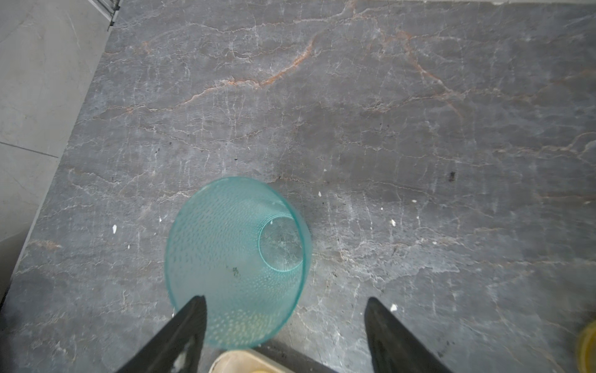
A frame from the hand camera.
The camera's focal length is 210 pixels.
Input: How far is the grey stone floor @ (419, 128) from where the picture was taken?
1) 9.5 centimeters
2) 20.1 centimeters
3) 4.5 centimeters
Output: 2)
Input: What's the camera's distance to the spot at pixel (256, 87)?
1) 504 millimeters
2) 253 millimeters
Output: 2)
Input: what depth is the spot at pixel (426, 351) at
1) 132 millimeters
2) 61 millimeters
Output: 2)
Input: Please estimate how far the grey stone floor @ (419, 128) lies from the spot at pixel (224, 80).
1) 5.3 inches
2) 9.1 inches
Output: 2)
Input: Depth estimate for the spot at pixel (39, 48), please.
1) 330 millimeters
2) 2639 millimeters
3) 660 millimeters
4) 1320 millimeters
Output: 1)
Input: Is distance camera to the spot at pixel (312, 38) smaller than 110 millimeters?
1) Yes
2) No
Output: 2)
